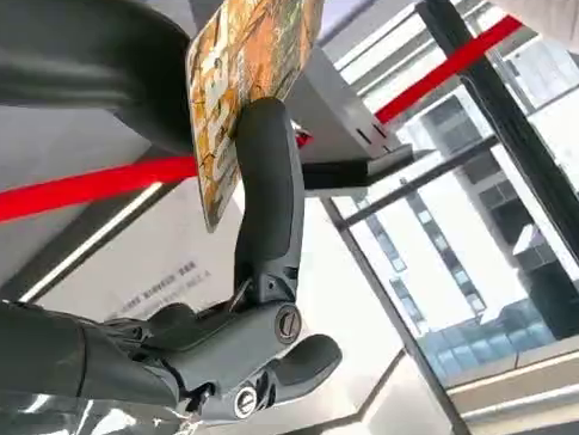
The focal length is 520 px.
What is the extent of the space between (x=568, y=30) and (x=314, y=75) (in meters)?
0.566

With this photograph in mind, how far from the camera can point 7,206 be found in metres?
0.747

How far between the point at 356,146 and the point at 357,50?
7.212 ft

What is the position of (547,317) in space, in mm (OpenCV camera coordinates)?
(1674, 652, 3502)

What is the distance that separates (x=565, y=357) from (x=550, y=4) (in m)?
3.289

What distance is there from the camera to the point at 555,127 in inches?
121.36

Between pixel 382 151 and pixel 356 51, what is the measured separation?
216.2 centimetres

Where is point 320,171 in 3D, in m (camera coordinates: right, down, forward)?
(0.071, -0.110, 1.250)

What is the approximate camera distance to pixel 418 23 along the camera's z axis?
10.992ft

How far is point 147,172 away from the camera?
915 mm

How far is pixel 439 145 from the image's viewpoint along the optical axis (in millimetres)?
3586

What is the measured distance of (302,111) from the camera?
1.242 meters

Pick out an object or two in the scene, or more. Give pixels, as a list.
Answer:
- card (254, 60)

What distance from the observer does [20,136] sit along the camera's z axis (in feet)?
7.575

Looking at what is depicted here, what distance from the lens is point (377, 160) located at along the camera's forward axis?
1216mm
